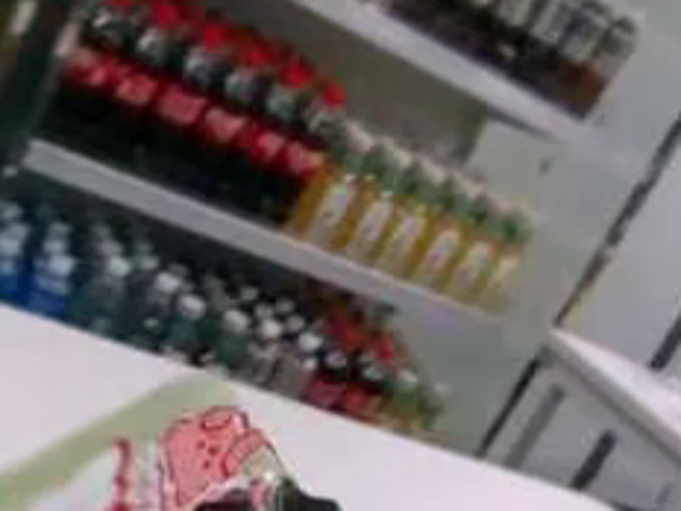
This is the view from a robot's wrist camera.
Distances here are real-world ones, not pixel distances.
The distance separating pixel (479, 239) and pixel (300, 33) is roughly 46 cm.
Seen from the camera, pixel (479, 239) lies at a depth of 166 cm.
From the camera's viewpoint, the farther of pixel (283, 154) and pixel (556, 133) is pixel (556, 133).
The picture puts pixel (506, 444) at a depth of 159 cm.
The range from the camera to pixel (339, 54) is 174 cm.
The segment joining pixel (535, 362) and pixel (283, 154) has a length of 56 cm.
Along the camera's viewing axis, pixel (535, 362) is 166 cm out.
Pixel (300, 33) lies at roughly 167 cm from the camera.
